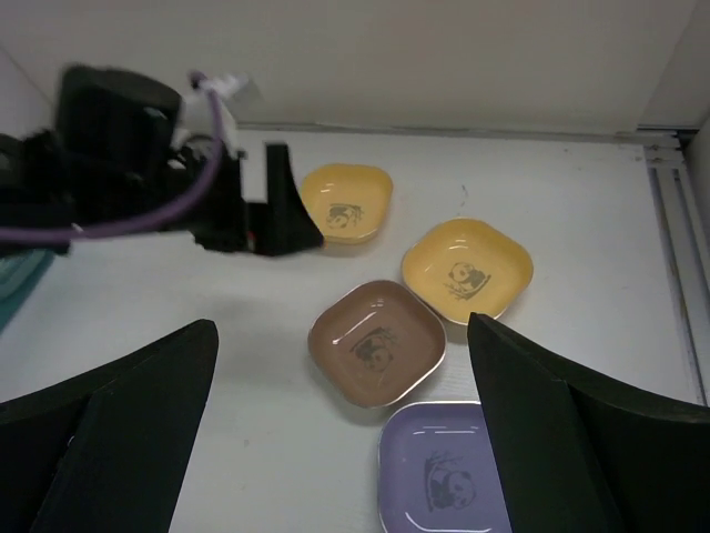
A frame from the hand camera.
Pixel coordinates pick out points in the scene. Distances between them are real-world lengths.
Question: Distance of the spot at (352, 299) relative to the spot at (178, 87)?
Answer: 56.3cm

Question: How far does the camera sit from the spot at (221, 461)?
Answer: 48.2cm

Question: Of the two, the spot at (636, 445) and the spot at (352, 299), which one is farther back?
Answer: the spot at (352, 299)

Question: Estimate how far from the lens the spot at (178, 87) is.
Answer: 81.0cm

